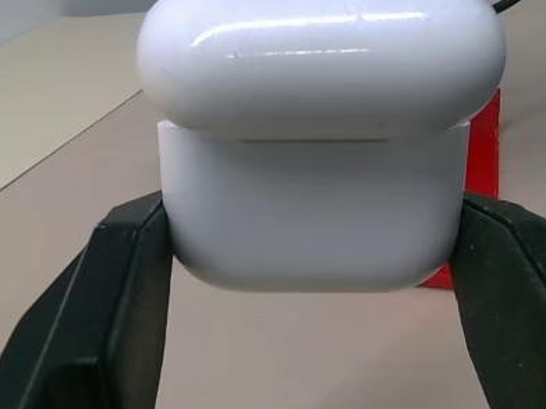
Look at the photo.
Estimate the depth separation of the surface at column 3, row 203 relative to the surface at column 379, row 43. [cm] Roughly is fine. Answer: around 29 cm
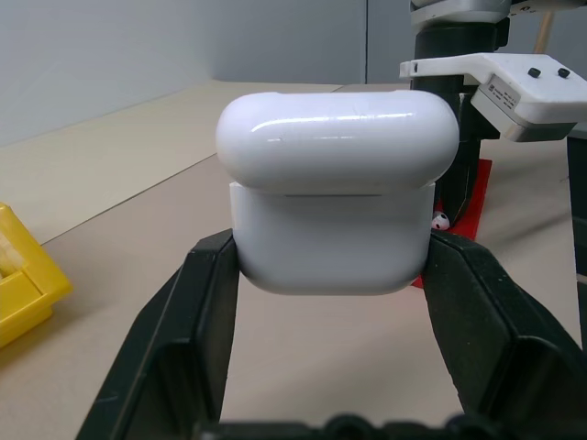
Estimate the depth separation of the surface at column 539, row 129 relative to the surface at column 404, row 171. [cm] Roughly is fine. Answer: around 9 cm
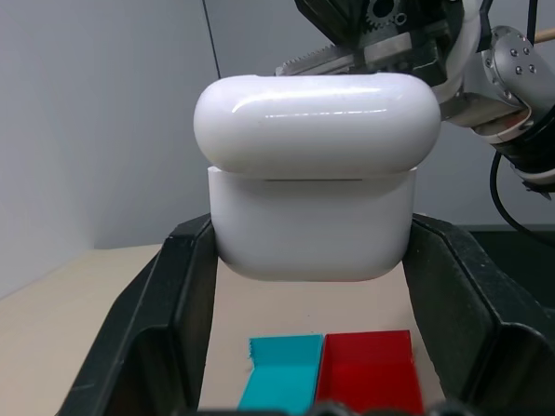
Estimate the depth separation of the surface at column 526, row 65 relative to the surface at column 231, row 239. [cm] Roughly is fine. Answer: around 15 cm
